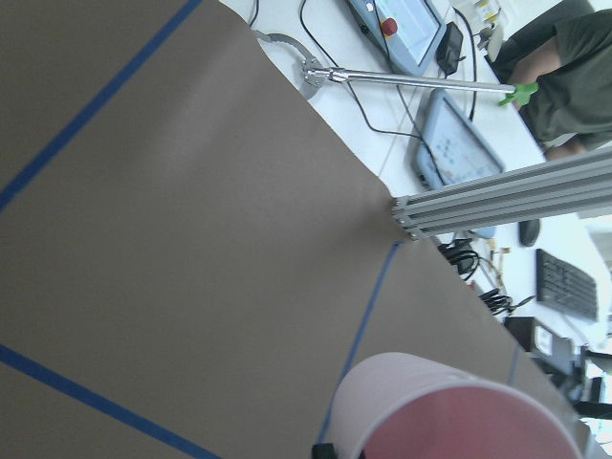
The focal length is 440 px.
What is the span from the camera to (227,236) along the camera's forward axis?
0.456 m

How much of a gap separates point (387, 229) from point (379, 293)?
0.092 m

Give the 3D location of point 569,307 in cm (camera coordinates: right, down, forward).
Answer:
(75.4, 21.6, 127.1)

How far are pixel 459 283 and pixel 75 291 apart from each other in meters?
0.580

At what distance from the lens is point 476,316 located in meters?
0.758

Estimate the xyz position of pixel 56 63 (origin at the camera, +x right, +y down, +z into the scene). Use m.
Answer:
(-0.210, -0.142, 0.372)

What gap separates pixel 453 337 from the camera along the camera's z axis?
70.4 cm

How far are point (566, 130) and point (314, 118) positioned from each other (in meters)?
1.415

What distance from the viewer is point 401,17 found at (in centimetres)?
87.2

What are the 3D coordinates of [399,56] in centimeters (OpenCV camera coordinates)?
(17.7, -33.4, 84.8)

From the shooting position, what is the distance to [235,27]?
1.631ft

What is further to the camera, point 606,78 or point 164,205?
point 606,78

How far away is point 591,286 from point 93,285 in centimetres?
151.8

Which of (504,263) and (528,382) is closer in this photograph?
(528,382)

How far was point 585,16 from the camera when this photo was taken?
140.3 cm

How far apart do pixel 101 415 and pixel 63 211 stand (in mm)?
167

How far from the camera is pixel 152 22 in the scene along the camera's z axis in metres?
0.436

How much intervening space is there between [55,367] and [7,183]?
5.73 inches

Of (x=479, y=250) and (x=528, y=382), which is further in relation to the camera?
(x=479, y=250)

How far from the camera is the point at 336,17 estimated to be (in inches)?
31.05

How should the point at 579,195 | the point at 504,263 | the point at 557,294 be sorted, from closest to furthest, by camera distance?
1. the point at 579,195
2. the point at 504,263
3. the point at 557,294

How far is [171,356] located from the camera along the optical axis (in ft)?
1.315

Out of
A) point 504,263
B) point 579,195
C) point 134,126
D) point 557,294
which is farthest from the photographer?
point 557,294
